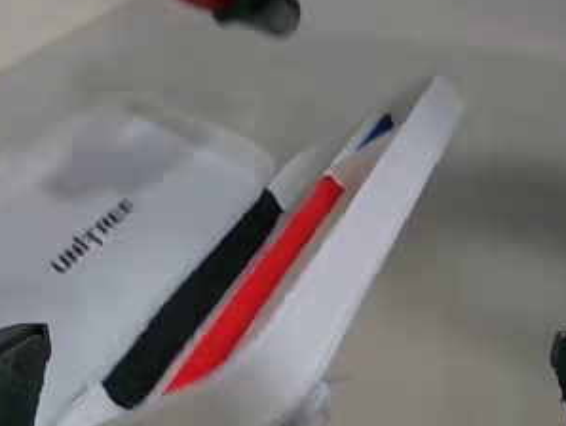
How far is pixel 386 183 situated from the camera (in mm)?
225

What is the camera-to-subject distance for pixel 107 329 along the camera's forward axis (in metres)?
0.236

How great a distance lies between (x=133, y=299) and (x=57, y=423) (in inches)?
2.26

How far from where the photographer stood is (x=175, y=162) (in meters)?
0.326

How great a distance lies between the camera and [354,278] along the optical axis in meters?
0.191

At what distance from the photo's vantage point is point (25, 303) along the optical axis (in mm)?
242

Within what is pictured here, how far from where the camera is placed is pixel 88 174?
31.0 centimetres

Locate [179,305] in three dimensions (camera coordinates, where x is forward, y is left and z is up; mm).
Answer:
(242, 34, -30)

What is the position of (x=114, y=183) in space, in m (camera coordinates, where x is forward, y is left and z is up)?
(0.307, 0.068, 0.011)

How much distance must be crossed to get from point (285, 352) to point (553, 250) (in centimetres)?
18.4

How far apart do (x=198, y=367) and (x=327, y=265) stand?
4.4cm

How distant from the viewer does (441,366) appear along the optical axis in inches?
9.52

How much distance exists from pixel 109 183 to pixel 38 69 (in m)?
0.129

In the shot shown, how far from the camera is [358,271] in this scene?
0.634ft

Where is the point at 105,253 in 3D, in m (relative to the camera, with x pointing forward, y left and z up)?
(0.268, 0.064, -0.015)

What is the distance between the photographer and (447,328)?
258 millimetres
